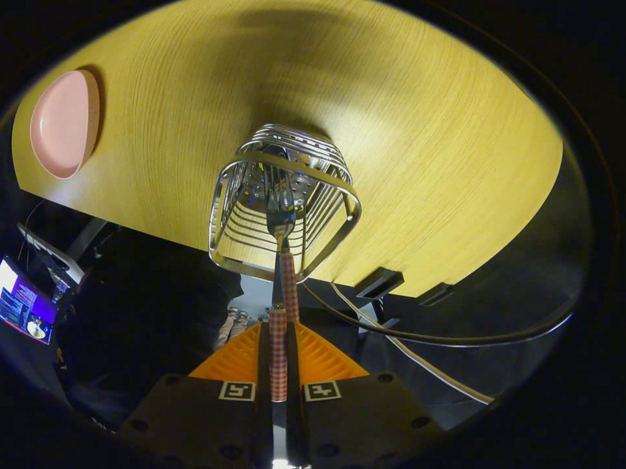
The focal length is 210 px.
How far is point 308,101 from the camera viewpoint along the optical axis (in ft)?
0.460

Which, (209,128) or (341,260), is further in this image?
(341,260)

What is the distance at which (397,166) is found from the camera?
18.6 centimetres

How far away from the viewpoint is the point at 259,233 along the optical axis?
26.9cm

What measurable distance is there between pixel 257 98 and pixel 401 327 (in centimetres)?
80.5

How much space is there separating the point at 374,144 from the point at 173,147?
19.3cm

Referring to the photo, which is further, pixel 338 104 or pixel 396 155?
pixel 396 155

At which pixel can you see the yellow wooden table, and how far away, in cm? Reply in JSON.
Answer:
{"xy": [412, 130], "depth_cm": 15.4}

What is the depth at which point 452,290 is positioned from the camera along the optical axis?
37.3cm

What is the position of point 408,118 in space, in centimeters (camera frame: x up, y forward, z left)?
(11.4, 14.5, -8.7)

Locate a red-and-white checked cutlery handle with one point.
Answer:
(278, 355)

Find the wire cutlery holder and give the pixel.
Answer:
(284, 195)

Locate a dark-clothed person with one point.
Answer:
[152,305]

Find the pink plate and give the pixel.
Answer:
(63,124)

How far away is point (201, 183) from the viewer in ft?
0.664

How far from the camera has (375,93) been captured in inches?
5.12

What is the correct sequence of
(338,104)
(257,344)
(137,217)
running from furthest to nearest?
(137,217)
(338,104)
(257,344)

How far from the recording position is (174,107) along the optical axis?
0.130 m

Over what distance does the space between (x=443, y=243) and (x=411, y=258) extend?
0.057m

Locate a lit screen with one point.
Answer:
(21, 303)

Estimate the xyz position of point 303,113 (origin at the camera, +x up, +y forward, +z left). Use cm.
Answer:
(11.4, 14.9, 0.3)

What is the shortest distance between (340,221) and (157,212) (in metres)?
0.241

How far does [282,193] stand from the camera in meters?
0.165
